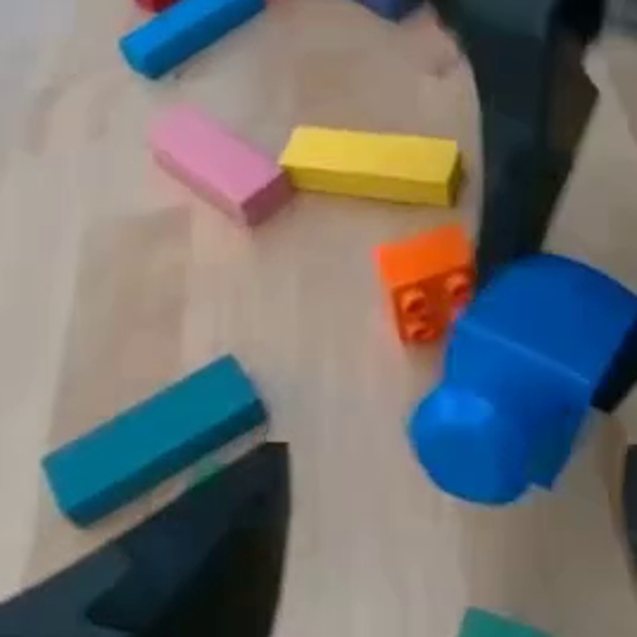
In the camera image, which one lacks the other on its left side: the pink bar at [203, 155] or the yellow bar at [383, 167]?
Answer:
the pink bar
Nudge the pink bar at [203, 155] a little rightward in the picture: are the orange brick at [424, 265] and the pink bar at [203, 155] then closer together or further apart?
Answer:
closer together
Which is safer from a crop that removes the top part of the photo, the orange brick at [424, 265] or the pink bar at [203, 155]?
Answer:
the orange brick
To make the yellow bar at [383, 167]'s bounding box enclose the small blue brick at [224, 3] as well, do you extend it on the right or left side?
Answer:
left
